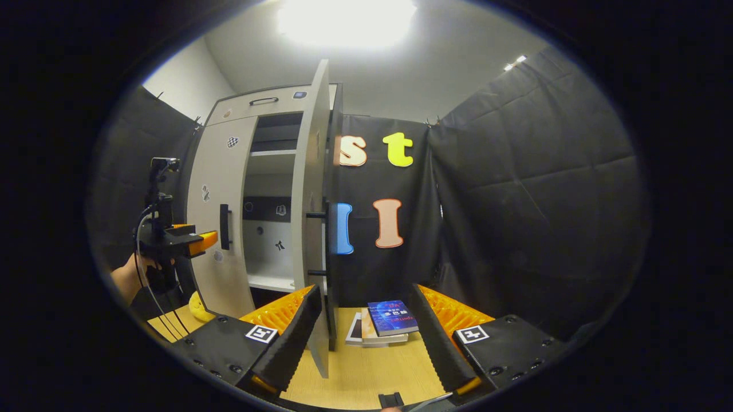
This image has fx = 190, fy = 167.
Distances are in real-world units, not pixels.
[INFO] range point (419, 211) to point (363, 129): 71.4 centimetres
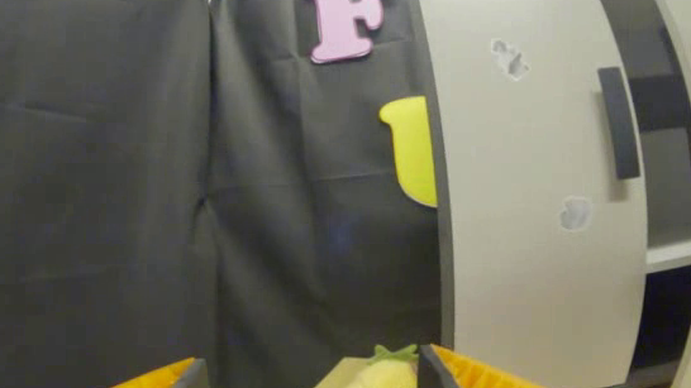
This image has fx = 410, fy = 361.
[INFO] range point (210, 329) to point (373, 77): 92.7 centimetres
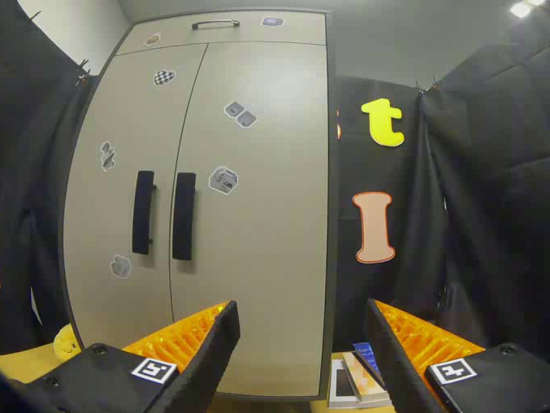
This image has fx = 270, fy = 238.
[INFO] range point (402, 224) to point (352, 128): 59.7 centimetres
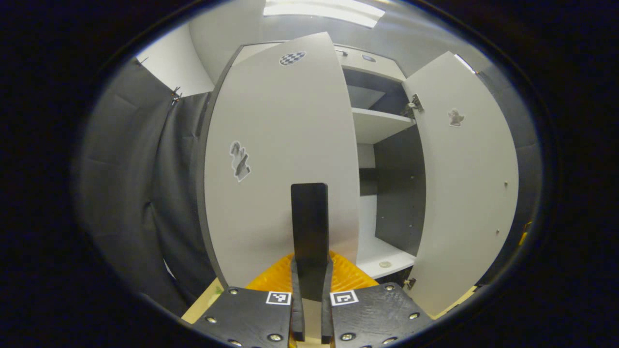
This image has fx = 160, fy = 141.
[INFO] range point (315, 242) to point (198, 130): 92.9 centimetres
